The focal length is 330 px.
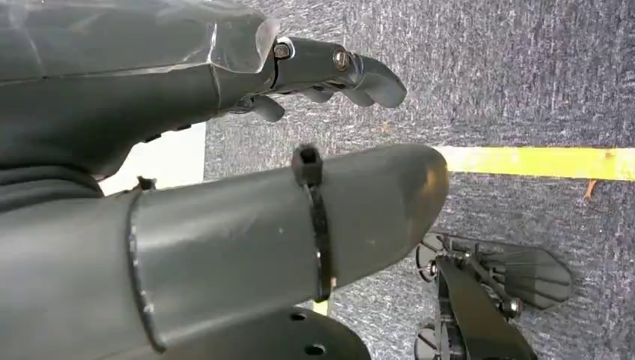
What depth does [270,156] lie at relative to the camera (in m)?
0.91

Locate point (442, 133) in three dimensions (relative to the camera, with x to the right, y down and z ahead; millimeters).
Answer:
(227, -87, 588)

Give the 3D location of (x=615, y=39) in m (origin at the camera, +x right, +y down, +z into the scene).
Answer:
(0.402, -0.192, 0.434)

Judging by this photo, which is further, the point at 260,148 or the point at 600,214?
the point at 260,148

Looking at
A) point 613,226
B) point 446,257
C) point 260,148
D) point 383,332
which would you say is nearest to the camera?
point 613,226

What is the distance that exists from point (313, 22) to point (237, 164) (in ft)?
1.55

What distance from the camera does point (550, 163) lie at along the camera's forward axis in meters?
0.48

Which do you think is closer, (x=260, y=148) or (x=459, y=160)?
(x=459, y=160)

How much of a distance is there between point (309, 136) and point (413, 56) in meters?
0.31

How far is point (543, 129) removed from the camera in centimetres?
48.7

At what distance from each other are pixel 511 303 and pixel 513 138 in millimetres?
292

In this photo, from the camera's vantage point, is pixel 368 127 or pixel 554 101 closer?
pixel 554 101

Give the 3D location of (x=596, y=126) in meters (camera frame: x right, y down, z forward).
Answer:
(0.388, -0.077, 0.447)

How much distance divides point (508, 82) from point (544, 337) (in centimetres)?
39.9

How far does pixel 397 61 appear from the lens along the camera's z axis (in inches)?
25.27

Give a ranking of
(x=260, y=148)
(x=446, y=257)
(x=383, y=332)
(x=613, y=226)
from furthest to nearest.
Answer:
(x=260, y=148)
(x=383, y=332)
(x=446, y=257)
(x=613, y=226)

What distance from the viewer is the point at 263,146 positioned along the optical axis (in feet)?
3.05

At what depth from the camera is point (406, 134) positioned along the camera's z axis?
2.078ft

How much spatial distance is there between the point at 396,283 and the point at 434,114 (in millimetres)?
343

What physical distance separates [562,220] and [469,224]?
130 mm

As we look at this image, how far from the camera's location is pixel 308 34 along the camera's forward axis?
0.80m

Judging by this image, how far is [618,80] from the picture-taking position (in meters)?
0.43

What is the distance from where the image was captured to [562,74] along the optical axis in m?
0.47
